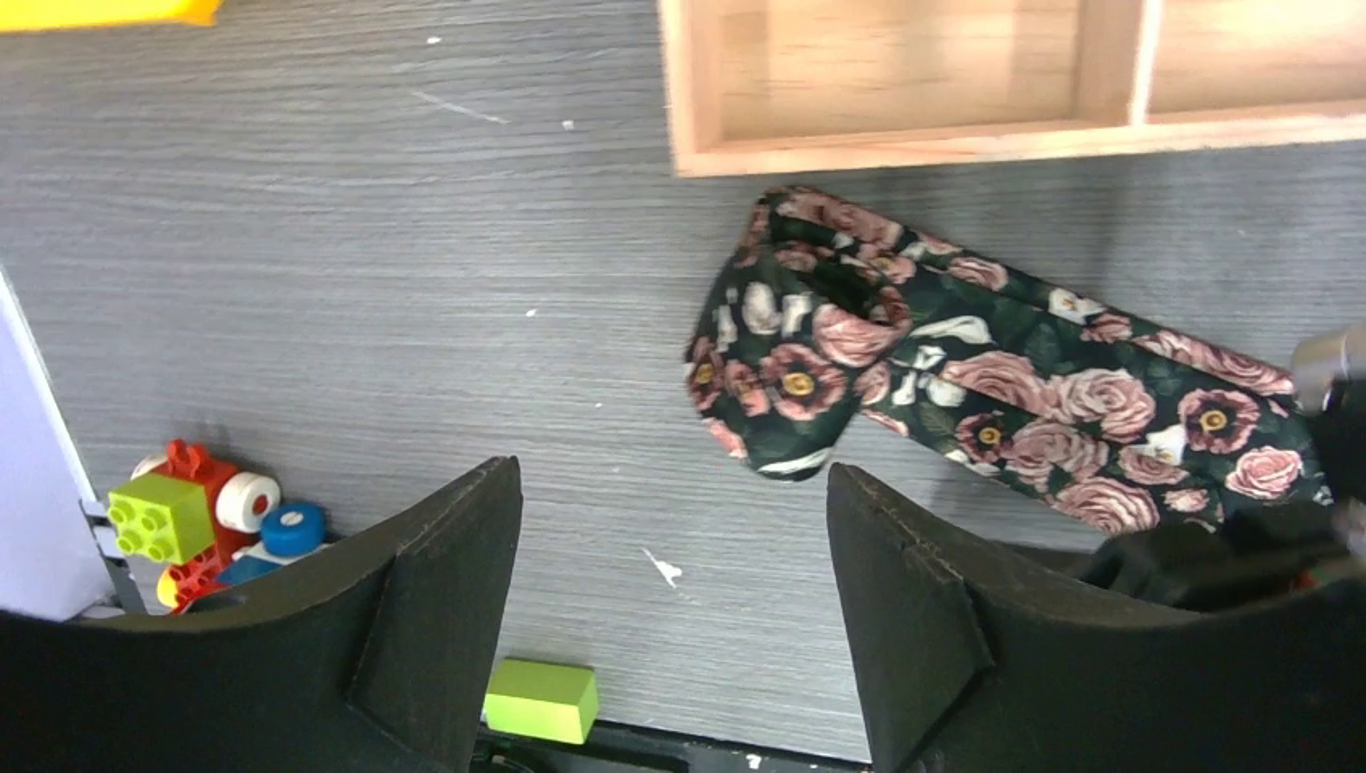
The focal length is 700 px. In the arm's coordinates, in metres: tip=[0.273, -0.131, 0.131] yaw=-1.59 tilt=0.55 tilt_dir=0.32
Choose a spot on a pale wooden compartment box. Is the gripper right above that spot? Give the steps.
Pale wooden compartment box: at (902, 148)
Going straight down, the gripper lands at: (725, 360)
Error right in the image ≈ 0.047 m
Error up in the image ≈ 0.065 m
Image right, in the arm's axes = (cos(yaw), sin(yaw)) = (cos(-1.59), sin(-1.59)) = (-0.019, -1.000)
Image up, in the arm's axes = (-sin(yaw), cos(yaw)) = (1.000, -0.019)
Move = error right * image right + error up * image up = 0.047 * (-0.019, -1.000) + 0.065 * (1.000, -0.019) = (0.064, -0.048) m
Target = tip + move = (0.273, -0.131) + (0.064, -0.048) = (0.337, -0.179) m
Distance to move = sqrt(0.064^2 + (-0.048)^2) = 0.080 m
Lined up (within 0.02 m)? 0.080 >= 0.02, so no
